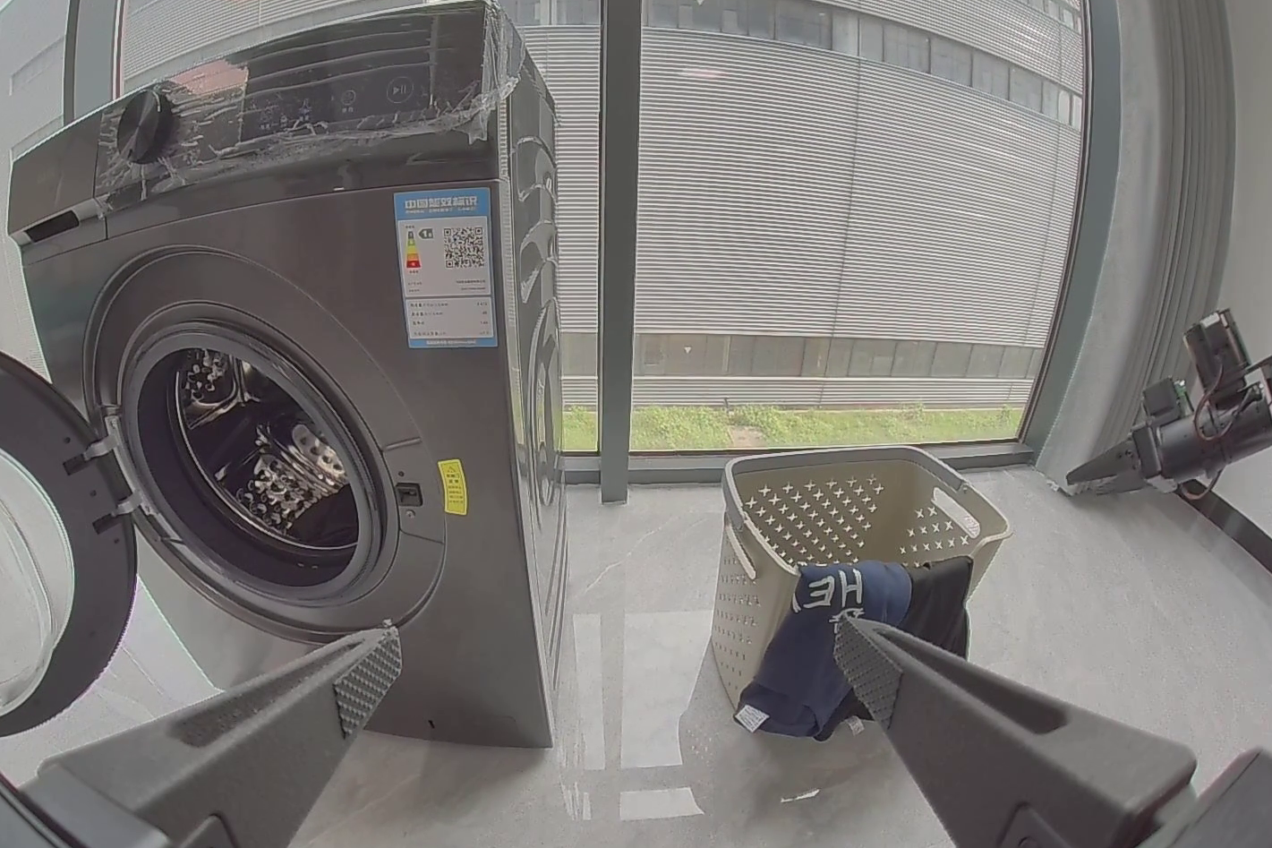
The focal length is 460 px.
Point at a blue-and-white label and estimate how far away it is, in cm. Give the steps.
Location: (444, 235)
Opposite edges: (442, 189), (449, 347)
Size in the image = sqrt((449 - 442)^2 + (347 - 189)^2) = 158 px
Actual size: about 10.8 cm
Depth = focal length * actual size / size in the image = 460 * 10.8 / 158 = 31.4 cm
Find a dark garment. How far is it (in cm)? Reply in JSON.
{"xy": [797, 689], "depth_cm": 45.4}
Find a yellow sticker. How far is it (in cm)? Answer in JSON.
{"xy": [450, 469], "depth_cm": 36.1}
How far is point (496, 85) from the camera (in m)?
0.25
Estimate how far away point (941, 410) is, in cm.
125.9
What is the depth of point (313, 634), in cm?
46.4
